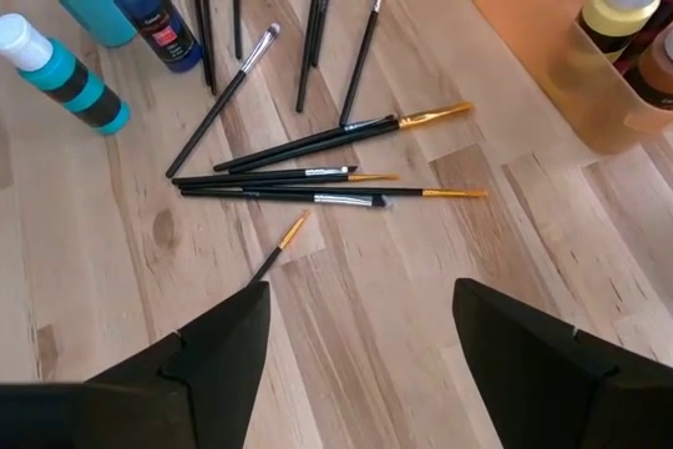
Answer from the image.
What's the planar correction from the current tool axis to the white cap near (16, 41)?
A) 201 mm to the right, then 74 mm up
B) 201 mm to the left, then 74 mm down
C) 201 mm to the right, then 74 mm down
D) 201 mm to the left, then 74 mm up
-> D
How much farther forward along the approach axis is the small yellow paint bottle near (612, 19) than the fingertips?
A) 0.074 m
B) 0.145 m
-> B
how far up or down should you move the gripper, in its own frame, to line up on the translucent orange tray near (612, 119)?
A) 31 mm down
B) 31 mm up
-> B
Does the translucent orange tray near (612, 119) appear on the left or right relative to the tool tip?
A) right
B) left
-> A
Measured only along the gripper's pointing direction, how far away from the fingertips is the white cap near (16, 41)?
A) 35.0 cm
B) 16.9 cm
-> B
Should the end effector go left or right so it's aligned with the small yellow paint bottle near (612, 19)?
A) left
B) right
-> B
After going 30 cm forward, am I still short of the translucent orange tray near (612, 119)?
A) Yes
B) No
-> B
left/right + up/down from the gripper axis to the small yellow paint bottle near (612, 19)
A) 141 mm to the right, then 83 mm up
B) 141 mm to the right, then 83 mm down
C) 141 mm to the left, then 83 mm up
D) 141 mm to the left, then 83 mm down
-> A
